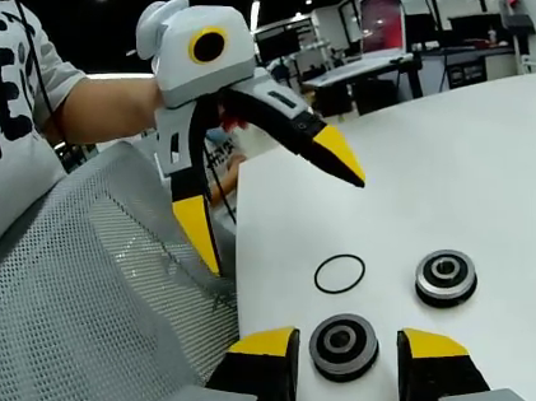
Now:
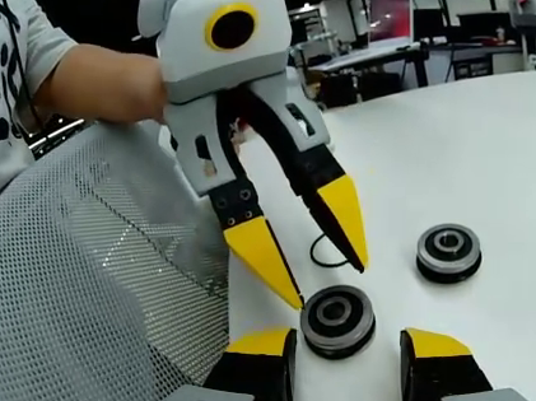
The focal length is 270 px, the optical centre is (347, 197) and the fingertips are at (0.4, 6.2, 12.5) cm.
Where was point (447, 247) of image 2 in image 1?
[444, 274]
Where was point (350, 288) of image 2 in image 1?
[354, 316]
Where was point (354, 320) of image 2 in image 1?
[359, 348]
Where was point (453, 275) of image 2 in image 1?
[451, 300]
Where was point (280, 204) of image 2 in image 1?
[284, 227]
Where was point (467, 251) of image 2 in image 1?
[463, 277]
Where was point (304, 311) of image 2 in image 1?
[313, 339]
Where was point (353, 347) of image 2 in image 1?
[358, 372]
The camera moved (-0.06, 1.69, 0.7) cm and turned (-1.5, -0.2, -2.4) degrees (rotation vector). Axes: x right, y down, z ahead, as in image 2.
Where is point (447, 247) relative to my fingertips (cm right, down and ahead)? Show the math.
In image 1: (444, 274)
Lens distortion: too large to triangulate
Depth by eye ≈ 16.2 cm
Right of the camera ≈ 6.4 cm
Down from the camera ≈ 3.2 cm
From the fingertips = (right, down, depth) - fingertips = (6.4, 3.2, 16.2) - (0.4, 6.2, 12.5) = (6.0, -3.0, 3.7) cm
Between the fingers? no
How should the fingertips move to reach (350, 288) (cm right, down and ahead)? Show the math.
In image 1: (354, 316)
Lens distortion: too large to triangulate
Depth by eye ≈ 15.2 cm
Right of the camera ≈ 0.2 cm
Down from the camera ≈ 5.3 cm
From the fingertips = (right, down, depth) - fingertips = (0.2, 5.3, 15.2) - (0.4, 6.2, 12.5) = (-0.2, -0.9, 2.7) cm
Between the fingers? no
